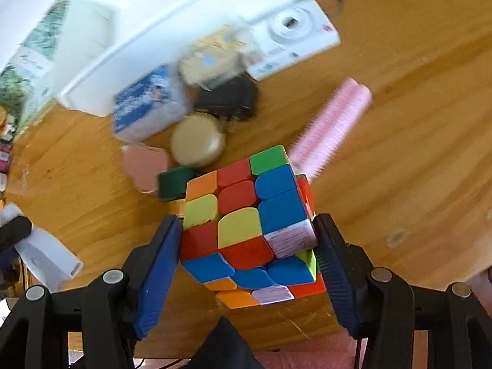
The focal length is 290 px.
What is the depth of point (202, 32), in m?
0.264
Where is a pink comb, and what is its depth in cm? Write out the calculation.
Pixel: (327, 131)
Edge pixels: (316, 117), (344, 138)
Span in pixels = √((344 - 316)² + (138 - 117)²) = 35 px
Real span ≈ 2.7 cm
Distance = focal length · real span / span in pixels = 290 · 2.7 / 35 = 22.4 cm
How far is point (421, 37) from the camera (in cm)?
21.4
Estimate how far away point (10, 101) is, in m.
0.519
